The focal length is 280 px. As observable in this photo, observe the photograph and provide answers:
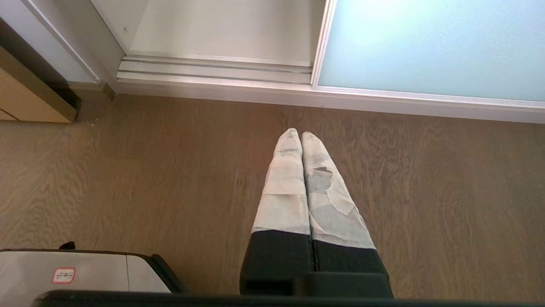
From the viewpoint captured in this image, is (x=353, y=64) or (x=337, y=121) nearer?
(x=353, y=64)

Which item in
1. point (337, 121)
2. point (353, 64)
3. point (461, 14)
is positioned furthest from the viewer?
point (337, 121)

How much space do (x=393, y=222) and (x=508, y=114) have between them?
1.675 ft

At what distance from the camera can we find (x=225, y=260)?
67.7 cm

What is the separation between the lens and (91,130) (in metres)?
0.805

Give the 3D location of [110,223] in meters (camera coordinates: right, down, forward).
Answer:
(-0.425, 0.183, 0.703)

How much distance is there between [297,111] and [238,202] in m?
0.331

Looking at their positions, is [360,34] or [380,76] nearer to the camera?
[360,34]

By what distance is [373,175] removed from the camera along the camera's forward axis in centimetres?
77.9

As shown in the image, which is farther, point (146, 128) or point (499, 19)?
point (146, 128)

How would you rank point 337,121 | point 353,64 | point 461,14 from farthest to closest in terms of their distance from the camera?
point 337,121, point 353,64, point 461,14

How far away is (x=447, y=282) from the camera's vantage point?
0.681 m

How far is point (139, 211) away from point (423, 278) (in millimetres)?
752

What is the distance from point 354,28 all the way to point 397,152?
15.38 inches

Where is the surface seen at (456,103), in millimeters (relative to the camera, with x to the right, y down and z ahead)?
(537, -145, 798)

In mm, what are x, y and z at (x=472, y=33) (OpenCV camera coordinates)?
(429, -258, 584)

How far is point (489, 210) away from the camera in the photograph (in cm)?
75.6

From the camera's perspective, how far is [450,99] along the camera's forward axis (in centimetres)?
79.1

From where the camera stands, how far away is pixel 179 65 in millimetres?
820

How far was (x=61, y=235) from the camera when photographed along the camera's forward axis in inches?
27.03

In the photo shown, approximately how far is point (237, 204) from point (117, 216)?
0.315 metres

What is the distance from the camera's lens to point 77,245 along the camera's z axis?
677mm

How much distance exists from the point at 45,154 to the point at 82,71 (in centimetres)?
25.9
